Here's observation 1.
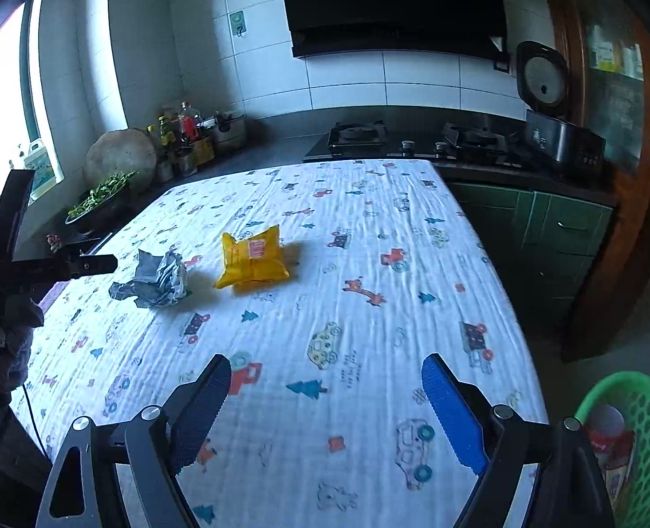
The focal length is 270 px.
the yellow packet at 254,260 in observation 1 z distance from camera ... 29.6 centimeters
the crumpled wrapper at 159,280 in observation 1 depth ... 29.4 centimeters
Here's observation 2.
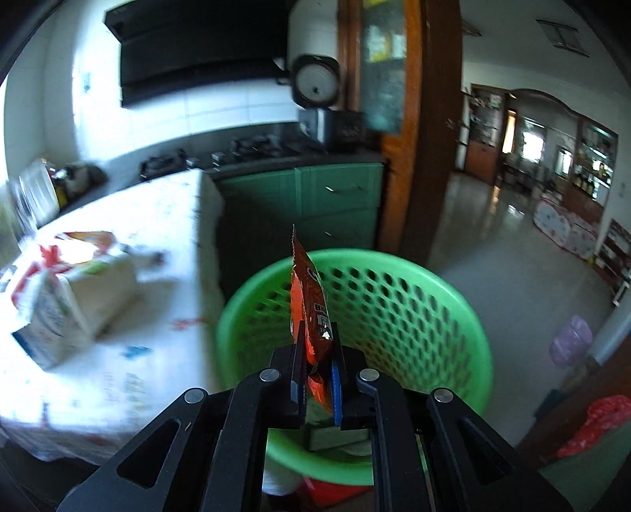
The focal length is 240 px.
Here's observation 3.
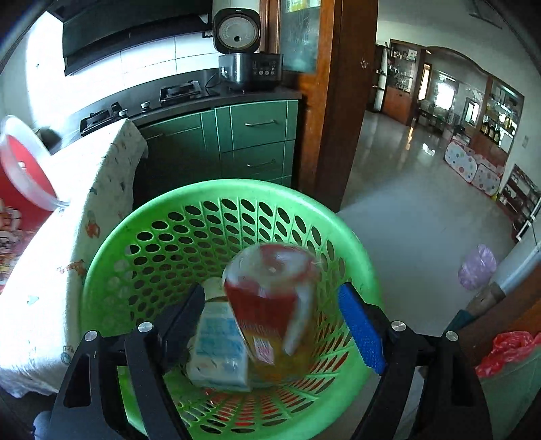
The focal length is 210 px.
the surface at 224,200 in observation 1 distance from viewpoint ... 55.6 centimeters
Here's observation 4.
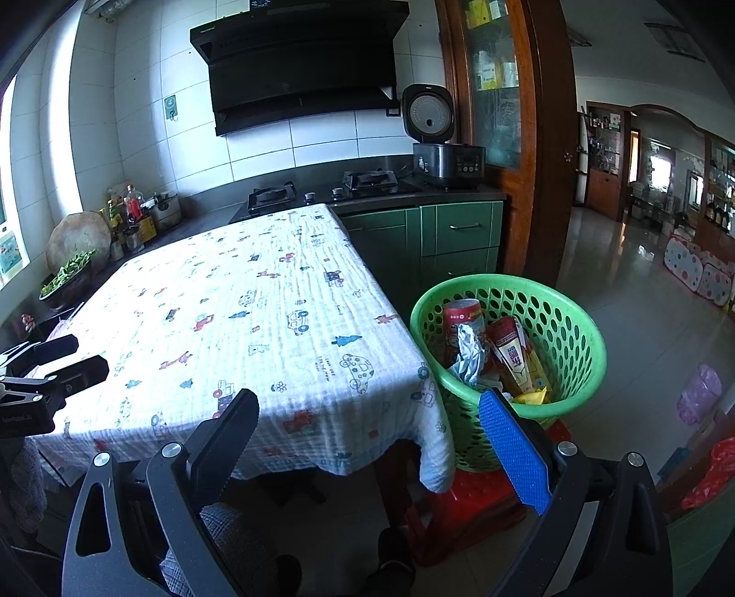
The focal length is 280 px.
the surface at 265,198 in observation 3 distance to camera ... 23.8 centimeters
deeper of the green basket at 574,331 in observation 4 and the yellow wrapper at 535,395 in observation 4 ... The green basket
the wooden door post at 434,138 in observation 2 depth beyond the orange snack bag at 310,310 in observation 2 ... 71.2 centimeters
